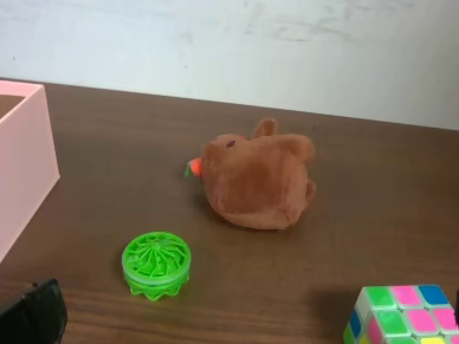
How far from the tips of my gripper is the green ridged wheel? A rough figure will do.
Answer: 9 inches
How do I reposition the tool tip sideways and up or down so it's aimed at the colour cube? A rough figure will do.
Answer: 3 inches to the right, 5 inches down
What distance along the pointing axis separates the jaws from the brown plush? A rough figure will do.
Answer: 9 inches
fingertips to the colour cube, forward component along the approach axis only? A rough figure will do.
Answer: 3 inches
